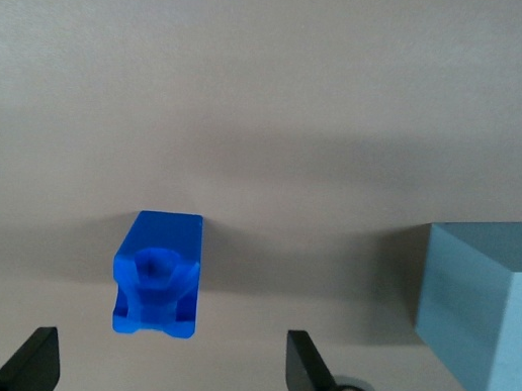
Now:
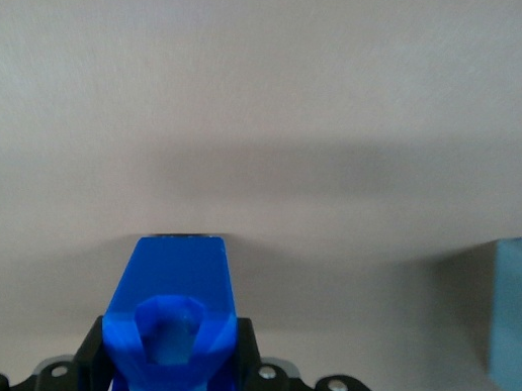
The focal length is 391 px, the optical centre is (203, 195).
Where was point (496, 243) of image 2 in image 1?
[430, 226]
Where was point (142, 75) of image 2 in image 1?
[161, 66]
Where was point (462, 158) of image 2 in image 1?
[410, 155]
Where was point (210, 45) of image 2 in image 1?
[218, 48]
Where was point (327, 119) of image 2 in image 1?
[305, 115]
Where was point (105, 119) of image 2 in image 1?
[129, 99]
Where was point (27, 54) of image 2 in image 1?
[71, 41]
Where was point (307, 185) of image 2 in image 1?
[285, 166]
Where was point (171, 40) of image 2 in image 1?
[187, 41]
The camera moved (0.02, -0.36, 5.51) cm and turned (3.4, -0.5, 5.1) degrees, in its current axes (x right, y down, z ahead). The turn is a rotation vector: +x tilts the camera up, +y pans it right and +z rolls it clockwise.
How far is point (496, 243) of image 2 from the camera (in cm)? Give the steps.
Same point in image 1: (430, 226)
Lens distortion: small
Corrected for the turn = (430, 226) rotated by (-3.4, 0.5, -5.1) degrees = (439, 229)
Parallax in x = 439 - 496 = -57 px
Pixels from centre = 439 - 203 = 236 px
Depth = (focal length * move right - pixels from centre * move ahead) / parallax = (391 * 0.02 - 236 * 5.51) / (-57) = (7.82 - 1300.36) / (-57) = -1292.54 / (-57) = 22.7 cm
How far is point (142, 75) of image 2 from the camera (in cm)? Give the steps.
Same point in image 1: (161, 66)
Lens distortion: small
Corrected for the turn = (161, 66) rotated by (-3.4, 0.5, -5.1) degrees = (155, 95)
Parallax in y = 95 - 75 = 20 px
Pixels from centre = 95 - 195 = -100 px
Depth = (focal length * move down - pixels from centre * move ahead) / parallax = (391 * (-0.36) - (-100) * 5.51) / 20 = (-140.76 - (-551)) / 20 = 410.24 / 20 = 20.5 cm
